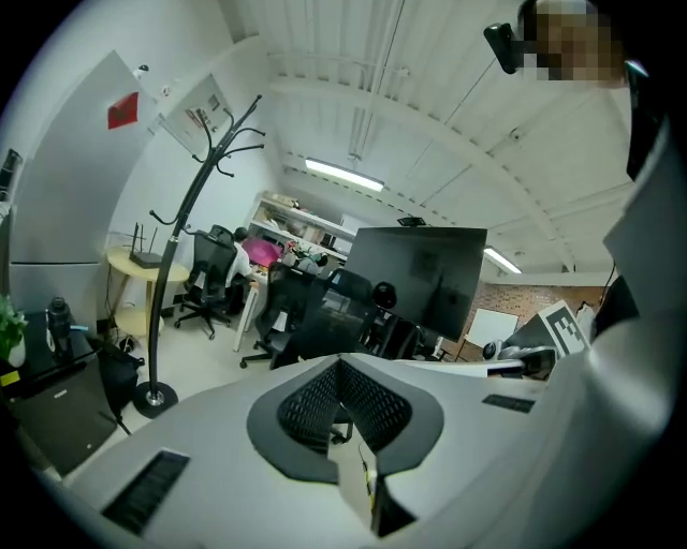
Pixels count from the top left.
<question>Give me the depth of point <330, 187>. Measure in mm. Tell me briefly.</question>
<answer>Measured from the camera, point <330, 187> is 3192 mm away.</answer>
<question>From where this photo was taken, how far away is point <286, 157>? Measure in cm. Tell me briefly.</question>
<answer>The distance between the lens and point <286, 157> is 267.7 cm.</answer>
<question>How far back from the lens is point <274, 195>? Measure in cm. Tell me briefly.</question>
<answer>In camera coordinates, point <274, 195> has a depth of 244.3 cm.</answer>
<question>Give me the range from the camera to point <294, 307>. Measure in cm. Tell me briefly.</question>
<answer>The range from the camera to point <294, 307> is 130.2 cm.</answer>
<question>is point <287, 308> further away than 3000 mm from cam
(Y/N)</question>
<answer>N</answer>
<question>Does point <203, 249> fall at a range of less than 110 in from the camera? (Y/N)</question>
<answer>Y</answer>
